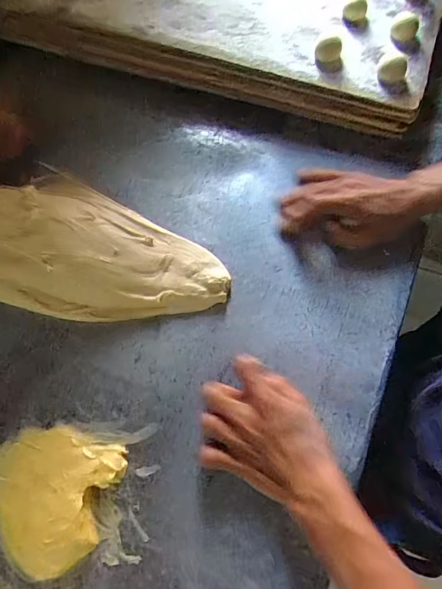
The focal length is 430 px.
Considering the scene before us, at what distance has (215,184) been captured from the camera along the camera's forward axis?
51.8 centimetres

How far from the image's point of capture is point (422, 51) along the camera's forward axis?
1.723 feet

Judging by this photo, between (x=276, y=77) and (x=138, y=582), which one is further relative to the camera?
(x=276, y=77)

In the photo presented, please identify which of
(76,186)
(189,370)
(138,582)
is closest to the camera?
(138,582)

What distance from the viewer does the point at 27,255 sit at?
0.441m

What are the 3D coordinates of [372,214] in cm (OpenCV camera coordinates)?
(16.3, -8.6, 46.3)

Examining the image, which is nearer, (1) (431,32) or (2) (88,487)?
(2) (88,487)

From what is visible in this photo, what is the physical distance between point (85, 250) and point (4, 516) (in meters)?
0.256

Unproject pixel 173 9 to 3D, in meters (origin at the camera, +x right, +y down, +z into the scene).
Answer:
(-0.060, -0.360, 0.541)

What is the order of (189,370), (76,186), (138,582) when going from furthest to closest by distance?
(76,186) > (189,370) > (138,582)

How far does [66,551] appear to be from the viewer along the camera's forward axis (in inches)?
14.35

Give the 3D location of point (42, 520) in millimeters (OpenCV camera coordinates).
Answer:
(-155, 196, 373)

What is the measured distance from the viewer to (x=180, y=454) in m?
0.407

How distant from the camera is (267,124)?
1.844 feet

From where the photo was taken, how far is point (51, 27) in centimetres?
54.5

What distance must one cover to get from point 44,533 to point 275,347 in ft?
0.884

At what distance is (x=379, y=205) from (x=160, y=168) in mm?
263

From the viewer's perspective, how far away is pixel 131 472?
0.399 m

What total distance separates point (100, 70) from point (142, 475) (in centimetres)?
52.2

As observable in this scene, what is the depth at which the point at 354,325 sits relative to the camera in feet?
1.497

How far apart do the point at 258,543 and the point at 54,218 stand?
0.375 metres

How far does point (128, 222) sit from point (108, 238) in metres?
0.037

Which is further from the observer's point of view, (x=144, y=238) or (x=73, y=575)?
(x=144, y=238)
